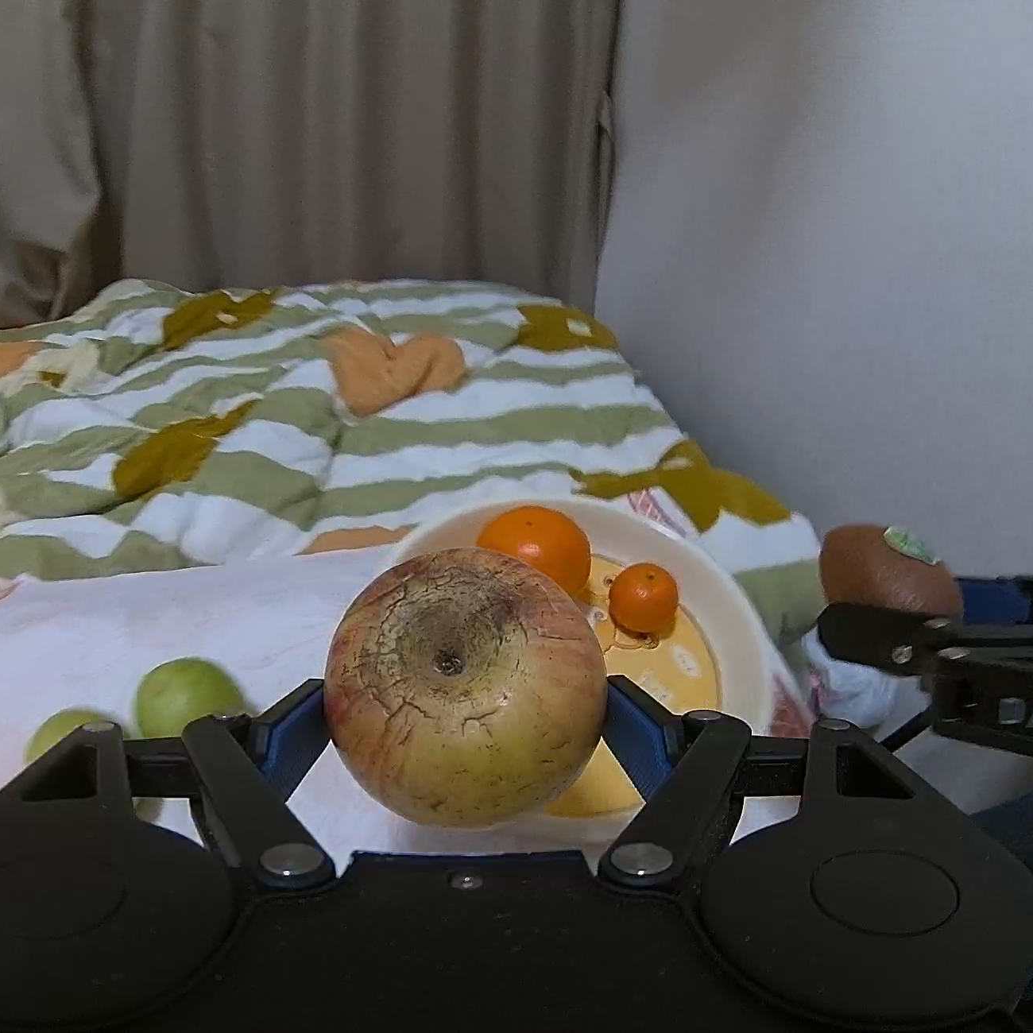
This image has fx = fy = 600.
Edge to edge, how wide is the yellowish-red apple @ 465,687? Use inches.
2.5 inches.
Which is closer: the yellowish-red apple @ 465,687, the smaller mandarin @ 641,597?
The yellowish-red apple.
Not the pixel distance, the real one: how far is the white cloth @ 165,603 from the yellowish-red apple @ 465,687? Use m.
0.254 meters.
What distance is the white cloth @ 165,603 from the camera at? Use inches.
12.1 inches.
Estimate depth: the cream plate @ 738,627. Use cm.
28.9 centimeters.
